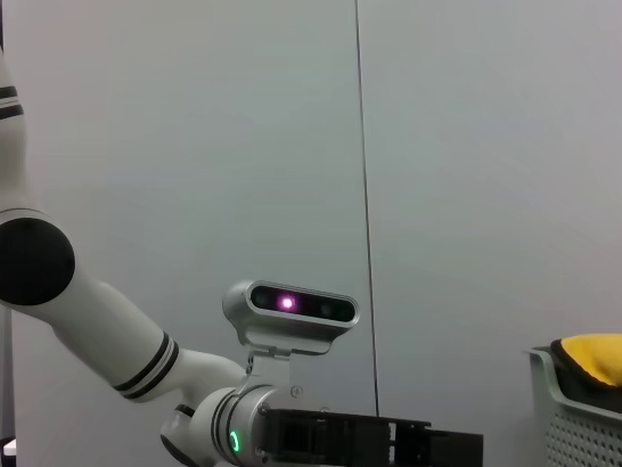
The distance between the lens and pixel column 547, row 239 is 83 cm.
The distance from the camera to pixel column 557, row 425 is 62 cm.
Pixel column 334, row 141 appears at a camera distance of 81 cm.
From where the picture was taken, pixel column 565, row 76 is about 84 cm away.
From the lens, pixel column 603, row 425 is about 55 cm away.
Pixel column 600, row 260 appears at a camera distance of 83 cm.
